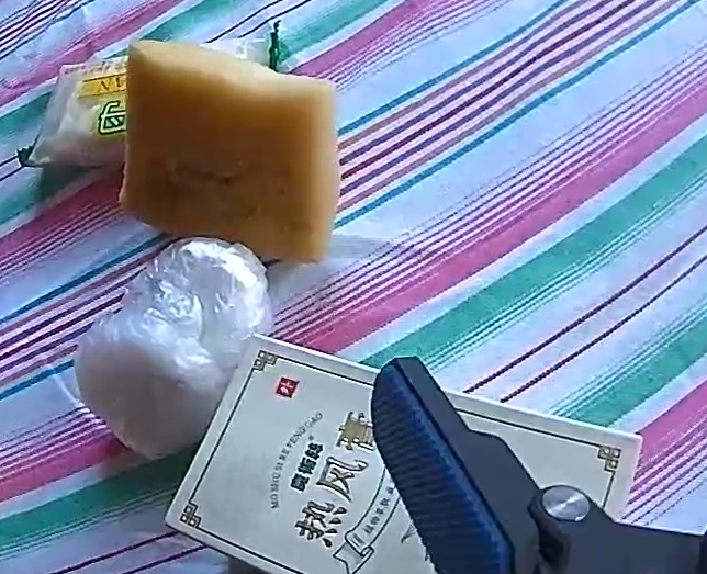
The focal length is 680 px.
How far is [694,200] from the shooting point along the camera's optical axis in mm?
204

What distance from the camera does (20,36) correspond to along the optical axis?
0.303m

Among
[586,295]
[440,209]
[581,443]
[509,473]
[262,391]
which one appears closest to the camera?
[509,473]

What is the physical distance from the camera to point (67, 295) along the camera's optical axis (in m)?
0.238

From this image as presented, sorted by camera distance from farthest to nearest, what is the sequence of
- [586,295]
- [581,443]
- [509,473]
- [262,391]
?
[586,295] → [262,391] → [581,443] → [509,473]

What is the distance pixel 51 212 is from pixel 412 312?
0.152 m

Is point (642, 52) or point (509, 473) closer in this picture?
point (509, 473)

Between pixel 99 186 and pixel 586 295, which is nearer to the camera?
pixel 586 295

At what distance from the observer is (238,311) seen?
0.190m

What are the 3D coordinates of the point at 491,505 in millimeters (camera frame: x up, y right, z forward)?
(-29, 20, 87)

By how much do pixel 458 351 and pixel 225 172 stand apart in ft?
0.294

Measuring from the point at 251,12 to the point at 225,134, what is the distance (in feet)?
0.357

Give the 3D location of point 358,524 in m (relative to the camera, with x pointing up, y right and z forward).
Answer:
(-0.051, 0.003, 0.140)

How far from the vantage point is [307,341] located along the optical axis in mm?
215

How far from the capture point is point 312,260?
214 millimetres

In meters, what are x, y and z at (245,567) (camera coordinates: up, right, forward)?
(-0.084, -0.027, 0.188)

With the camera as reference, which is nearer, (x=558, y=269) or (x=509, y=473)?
(x=509, y=473)

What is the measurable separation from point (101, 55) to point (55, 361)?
0.147 meters

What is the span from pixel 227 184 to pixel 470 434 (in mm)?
128

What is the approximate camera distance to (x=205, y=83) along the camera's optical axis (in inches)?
7.37

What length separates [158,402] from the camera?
188 mm

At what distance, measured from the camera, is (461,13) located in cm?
25.1

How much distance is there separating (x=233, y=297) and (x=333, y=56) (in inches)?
4.65
